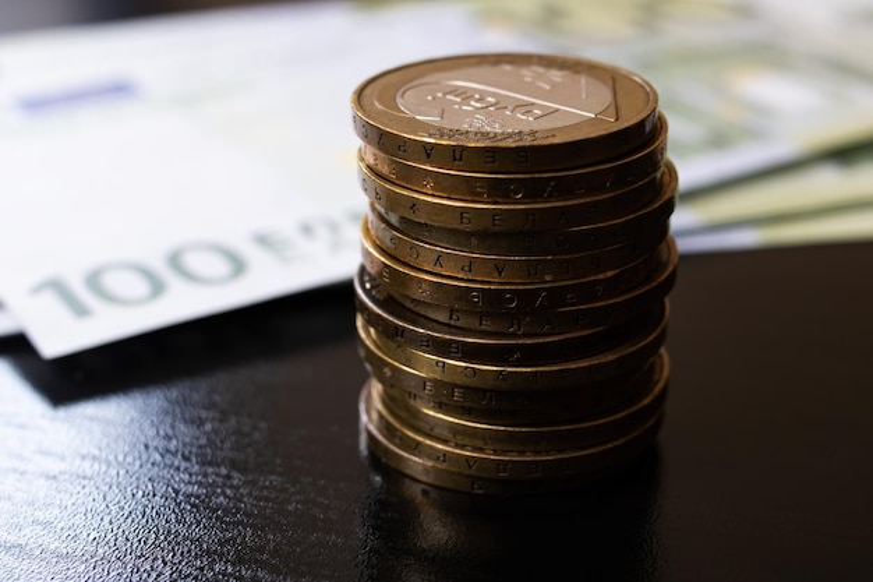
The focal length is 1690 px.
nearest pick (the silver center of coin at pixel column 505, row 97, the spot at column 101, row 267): the silver center of coin at pixel column 505, row 97
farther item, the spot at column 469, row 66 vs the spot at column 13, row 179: the spot at column 13, row 179
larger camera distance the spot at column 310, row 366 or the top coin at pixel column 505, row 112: the spot at column 310, row 366
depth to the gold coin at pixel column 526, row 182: 5.0in
